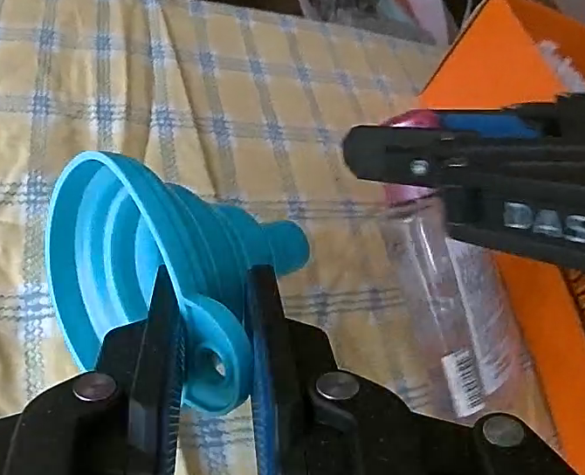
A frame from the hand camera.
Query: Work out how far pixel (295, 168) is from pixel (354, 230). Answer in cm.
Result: I'd say 4.1 cm.
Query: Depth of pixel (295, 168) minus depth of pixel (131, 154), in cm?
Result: 4.0 cm, approximately.
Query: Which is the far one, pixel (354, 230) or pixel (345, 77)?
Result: Pixel (345, 77), it's more distant.
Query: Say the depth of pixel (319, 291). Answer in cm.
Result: Pixel (319, 291) sits about 22.5 cm away.
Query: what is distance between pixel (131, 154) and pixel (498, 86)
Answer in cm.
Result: Straight line: 19.6 cm.
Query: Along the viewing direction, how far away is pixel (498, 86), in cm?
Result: 27.4 cm, roughly.
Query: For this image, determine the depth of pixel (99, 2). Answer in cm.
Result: The depth is 25.7 cm.
